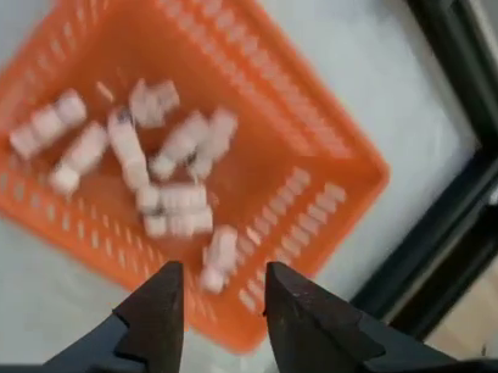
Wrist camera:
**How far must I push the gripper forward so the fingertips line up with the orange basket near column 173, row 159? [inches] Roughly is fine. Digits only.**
4

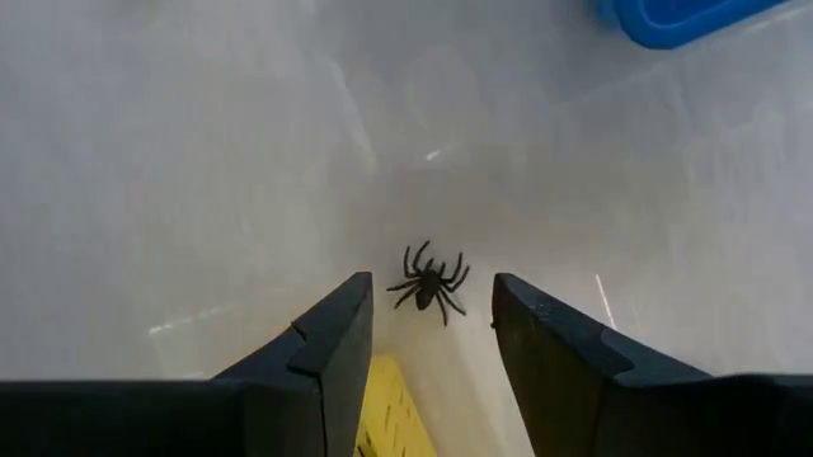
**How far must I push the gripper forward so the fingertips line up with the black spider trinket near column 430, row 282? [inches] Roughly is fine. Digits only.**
2

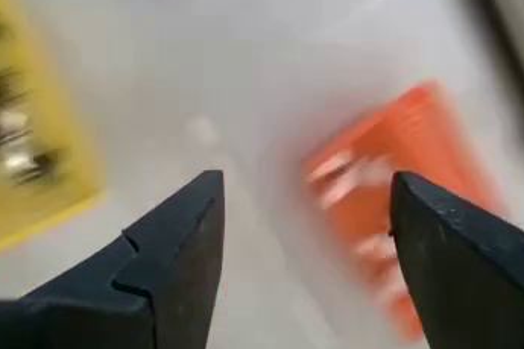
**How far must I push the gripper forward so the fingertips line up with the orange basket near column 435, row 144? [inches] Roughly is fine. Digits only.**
10

